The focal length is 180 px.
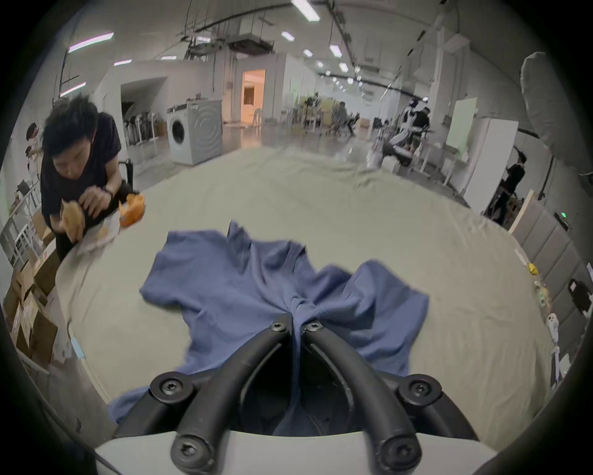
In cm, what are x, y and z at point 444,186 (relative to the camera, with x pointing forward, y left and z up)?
(278.6, -314.7, 109.5)

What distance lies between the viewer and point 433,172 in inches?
135.35

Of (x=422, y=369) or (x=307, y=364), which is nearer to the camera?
(x=307, y=364)

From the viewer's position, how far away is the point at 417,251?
0.368 meters

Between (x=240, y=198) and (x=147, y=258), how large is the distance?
28.5 centimetres

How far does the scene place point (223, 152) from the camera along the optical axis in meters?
2.298

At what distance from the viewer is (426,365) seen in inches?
6.82

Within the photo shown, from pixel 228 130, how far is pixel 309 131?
2568 millimetres

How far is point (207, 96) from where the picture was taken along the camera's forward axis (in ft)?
15.530

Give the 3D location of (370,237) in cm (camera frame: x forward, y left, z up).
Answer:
(39.0, -17.2, 0.3)

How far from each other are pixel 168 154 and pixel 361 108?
6.350 metres

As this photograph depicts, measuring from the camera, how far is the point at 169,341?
0.559ft

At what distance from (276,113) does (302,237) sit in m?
7.081

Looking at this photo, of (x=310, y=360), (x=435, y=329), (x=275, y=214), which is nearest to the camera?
(x=310, y=360)

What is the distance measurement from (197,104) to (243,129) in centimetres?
366.7

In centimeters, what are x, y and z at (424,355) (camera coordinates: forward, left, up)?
(18.7, -20.1, -18.4)

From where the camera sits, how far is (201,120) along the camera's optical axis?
5.441ft

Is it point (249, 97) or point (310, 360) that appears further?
point (249, 97)

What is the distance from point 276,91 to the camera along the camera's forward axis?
500.0cm

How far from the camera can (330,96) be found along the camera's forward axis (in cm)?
509.8

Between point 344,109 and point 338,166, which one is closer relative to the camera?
point 338,166

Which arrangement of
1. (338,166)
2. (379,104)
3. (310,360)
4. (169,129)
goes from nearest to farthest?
(310,360) → (338,166) → (169,129) → (379,104)

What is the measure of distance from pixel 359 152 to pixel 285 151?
332.9 cm
